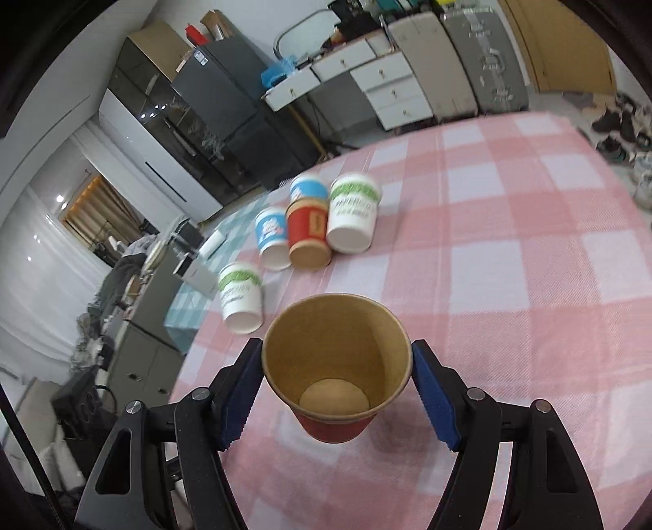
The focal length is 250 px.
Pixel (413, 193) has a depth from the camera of 33.5cm.
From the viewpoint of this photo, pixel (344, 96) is 171.3cm away.
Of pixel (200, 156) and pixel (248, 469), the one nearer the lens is pixel (248, 469).
